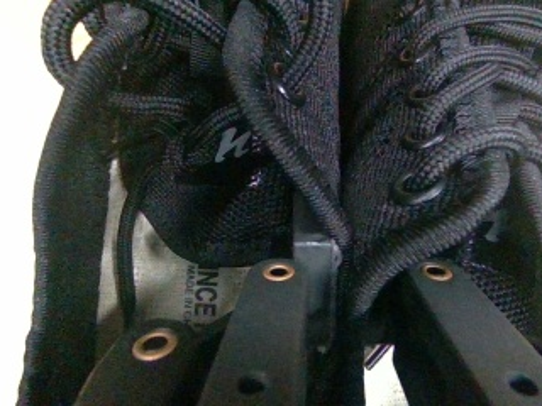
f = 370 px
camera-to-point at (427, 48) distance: 9cm
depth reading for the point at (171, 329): 6cm
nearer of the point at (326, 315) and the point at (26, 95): the point at (326, 315)
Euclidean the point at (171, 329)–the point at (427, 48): 9cm
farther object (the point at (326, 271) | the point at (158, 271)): the point at (158, 271)
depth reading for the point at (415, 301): 7cm
